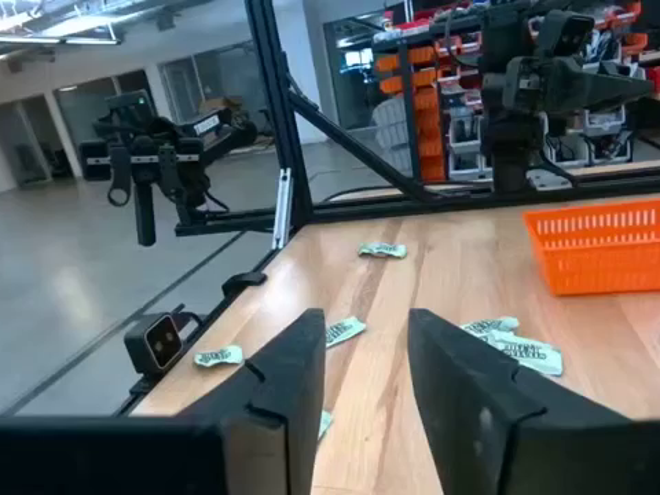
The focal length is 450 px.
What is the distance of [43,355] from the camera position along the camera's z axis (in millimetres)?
2204

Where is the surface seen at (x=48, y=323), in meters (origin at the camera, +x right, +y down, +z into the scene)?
(-1.634, 0.443, 2.541)

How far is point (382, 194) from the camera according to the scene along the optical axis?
0.821m

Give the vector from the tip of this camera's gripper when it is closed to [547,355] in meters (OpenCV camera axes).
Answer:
(0.162, 0.066, 0.242)

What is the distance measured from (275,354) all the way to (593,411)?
0.160ft

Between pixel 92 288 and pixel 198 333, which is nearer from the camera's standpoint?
pixel 198 333

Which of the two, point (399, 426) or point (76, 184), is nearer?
point (399, 426)

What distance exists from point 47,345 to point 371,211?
2.246m

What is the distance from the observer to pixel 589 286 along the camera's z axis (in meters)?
0.422

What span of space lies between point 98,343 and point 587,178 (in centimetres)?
222.7

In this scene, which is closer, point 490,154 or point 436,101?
point 490,154

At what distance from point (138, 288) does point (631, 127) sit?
2.805m

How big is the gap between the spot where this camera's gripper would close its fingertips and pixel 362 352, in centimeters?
31.1

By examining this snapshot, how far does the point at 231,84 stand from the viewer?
4.805 metres

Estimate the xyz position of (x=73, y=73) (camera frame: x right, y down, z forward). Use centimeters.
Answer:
(-281.3, -190.7, 481.1)

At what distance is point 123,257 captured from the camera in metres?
3.459

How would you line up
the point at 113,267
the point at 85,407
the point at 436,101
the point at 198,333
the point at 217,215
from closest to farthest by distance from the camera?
the point at 198,333 < the point at 217,215 < the point at 85,407 < the point at 436,101 < the point at 113,267

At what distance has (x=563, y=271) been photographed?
1.376ft

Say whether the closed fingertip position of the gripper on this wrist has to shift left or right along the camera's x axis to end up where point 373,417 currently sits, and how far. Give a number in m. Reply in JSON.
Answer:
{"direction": "right", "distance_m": 0.023}

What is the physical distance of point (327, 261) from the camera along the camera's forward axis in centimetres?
63.0

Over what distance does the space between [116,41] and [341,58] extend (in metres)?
2.440

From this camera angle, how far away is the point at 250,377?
0.227 ft

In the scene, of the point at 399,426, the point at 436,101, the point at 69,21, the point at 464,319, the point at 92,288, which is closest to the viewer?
the point at 399,426

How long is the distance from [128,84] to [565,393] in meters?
5.661

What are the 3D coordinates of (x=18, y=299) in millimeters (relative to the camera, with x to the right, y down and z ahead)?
(-2124, 351, 2977)

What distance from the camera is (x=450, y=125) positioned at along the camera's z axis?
2.528 meters

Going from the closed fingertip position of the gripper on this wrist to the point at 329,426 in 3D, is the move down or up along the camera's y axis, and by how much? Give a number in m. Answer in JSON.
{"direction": "down", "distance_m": 0.114}
